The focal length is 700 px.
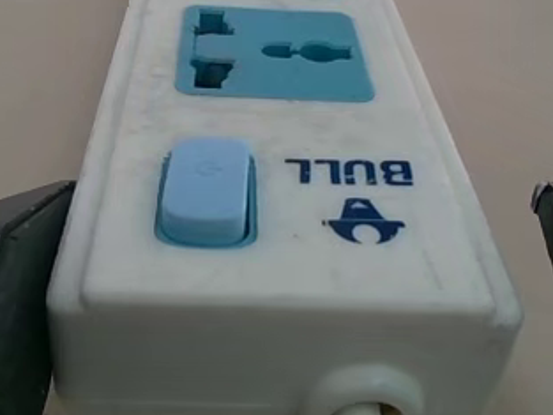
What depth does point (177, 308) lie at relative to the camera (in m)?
0.078

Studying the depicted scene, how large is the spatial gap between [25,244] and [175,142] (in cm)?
2.7

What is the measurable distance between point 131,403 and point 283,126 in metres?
0.044

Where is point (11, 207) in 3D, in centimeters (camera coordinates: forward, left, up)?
(8.8, 3.4, 0.0)

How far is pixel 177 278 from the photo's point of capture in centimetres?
8.0

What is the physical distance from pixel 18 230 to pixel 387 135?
5.5 centimetres

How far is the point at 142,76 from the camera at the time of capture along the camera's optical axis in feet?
0.371

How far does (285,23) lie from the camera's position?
0.129 m

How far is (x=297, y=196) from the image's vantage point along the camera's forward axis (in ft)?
0.302

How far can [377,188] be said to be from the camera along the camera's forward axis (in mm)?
95

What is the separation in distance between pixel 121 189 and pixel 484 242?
4.7cm

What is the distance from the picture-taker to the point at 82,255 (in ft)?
0.270

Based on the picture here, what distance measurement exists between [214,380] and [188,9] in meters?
0.075

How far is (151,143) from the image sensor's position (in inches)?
3.89

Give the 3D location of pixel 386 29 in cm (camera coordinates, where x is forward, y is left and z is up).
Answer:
(13.3, -2.1, 3.5)

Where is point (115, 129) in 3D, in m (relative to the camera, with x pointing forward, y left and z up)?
(0.102, 0.024, 0.012)

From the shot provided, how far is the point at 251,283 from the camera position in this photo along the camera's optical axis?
80 mm

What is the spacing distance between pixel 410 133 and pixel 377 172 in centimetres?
1.2
